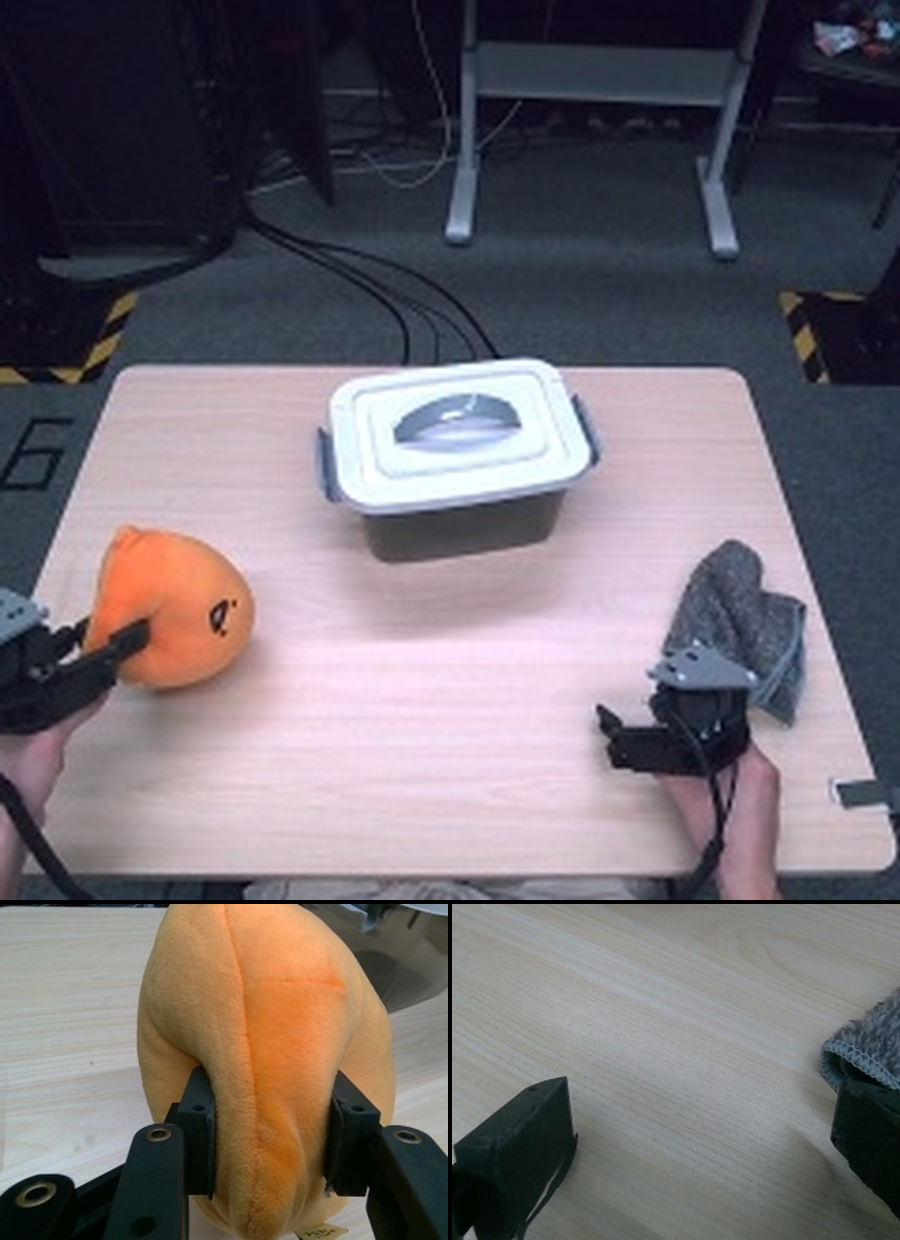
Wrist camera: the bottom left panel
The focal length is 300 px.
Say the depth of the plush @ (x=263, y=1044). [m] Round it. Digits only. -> 0.08
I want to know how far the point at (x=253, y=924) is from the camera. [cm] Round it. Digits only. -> 9
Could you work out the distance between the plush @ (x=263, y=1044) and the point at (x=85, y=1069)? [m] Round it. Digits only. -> 0.19
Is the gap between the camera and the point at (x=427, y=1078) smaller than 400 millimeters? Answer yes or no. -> Yes.
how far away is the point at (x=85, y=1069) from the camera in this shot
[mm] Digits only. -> 235
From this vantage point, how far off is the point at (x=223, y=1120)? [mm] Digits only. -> 80
